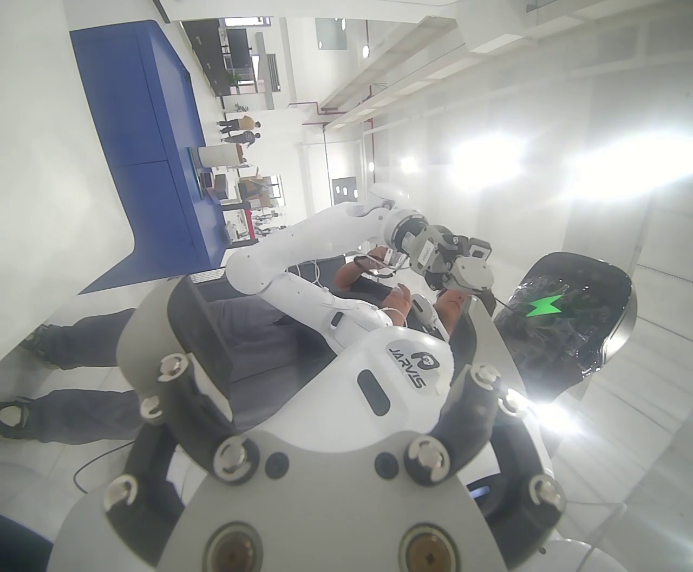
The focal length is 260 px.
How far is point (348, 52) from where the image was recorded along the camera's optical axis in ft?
20.923

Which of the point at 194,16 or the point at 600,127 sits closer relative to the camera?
the point at 600,127

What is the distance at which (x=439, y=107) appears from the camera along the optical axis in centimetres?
525.7

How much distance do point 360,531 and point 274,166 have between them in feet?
25.283

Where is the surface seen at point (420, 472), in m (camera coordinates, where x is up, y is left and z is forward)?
(-0.040, -0.018, 0.054)

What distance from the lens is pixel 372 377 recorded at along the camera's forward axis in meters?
0.339

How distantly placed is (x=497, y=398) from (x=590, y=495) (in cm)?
461.8

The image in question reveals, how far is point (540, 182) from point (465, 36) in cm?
265.6

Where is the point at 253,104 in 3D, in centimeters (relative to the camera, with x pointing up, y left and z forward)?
(504.4, 232.3, 701.8)

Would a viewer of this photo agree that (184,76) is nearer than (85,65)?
No

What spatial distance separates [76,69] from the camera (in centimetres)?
45.5

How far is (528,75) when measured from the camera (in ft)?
12.560

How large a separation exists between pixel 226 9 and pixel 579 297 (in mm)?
5488

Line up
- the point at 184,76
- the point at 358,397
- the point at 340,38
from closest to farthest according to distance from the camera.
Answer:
the point at 358,397 < the point at 184,76 < the point at 340,38

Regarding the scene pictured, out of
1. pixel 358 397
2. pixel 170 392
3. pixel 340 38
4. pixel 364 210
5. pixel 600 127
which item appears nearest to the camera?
pixel 170 392

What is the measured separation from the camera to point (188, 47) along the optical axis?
533.2 centimetres

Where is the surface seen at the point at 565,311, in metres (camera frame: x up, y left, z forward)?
(-0.038, -0.337, 0.365)

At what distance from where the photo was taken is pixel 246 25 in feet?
18.116

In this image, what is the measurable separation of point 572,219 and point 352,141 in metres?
5.745

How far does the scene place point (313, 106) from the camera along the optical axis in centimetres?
708.5

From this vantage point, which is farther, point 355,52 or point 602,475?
point 355,52

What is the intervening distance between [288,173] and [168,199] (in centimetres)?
690.5

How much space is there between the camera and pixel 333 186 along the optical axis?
287.12 inches
